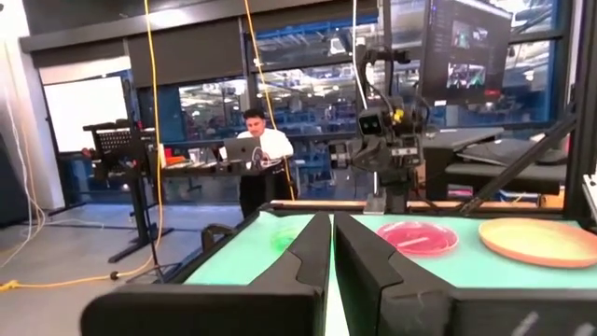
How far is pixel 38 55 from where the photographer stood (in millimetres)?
3914

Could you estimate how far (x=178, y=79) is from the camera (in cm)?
368.1

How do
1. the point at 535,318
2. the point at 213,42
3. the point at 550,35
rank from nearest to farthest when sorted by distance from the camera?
the point at 535,318 < the point at 550,35 < the point at 213,42

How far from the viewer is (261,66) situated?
3.581 metres

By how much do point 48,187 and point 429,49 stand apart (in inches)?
192.40

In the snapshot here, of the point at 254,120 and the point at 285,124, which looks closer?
the point at 254,120

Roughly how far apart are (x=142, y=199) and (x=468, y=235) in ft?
9.437

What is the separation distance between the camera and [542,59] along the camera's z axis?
295.0 centimetres

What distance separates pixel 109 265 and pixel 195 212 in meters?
1.276

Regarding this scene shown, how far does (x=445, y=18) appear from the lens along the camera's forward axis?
0.978 metres

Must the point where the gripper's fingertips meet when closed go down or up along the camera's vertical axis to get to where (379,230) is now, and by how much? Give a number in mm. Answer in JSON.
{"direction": "down", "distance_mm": 111}

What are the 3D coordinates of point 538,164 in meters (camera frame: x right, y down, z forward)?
(0.733, -0.019, 0.922)

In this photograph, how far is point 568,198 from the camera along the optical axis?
2.126ft

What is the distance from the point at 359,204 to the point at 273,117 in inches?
118.03

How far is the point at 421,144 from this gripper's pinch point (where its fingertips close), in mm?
489

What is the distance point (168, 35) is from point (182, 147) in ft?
5.464

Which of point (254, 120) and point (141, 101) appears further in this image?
point (141, 101)

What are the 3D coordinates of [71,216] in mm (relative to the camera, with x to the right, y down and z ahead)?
(-3159, 618, 4104)

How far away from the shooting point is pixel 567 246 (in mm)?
539

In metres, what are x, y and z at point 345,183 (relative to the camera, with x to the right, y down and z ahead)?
(0.525, 0.146, 3.585)

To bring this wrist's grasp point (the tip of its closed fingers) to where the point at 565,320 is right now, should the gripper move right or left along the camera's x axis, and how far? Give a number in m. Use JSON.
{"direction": "right", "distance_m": 0.021}

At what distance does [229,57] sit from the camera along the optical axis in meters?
3.531

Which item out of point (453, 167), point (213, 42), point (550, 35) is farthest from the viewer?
point (213, 42)

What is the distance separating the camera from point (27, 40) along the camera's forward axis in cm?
384.6

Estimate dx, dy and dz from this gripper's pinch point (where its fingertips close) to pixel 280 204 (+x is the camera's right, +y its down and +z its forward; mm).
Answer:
(-73, 83, 801)

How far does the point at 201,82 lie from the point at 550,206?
3.798m

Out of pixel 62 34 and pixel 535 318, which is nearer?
pixel 535 318
